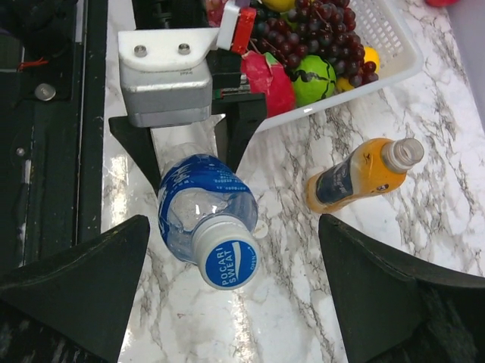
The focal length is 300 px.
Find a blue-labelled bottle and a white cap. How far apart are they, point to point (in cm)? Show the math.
Blue-labelled bottle: at (208, 212), depth: about 16.5 cm
White cap: at (226, 253), depth: about 13.6 cm
Difference in the image plane: about 2.0 cm
Depth difference = 16.5 - 13.6 = 2.9 cm
Distance = sqrt(difference in the image plane^2 + depth difference^2) = sqrt(2.0^2 + 2.9^2) = 3.5 cm
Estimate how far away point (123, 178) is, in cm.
45.2
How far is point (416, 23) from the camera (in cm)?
62.4
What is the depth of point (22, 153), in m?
0.435
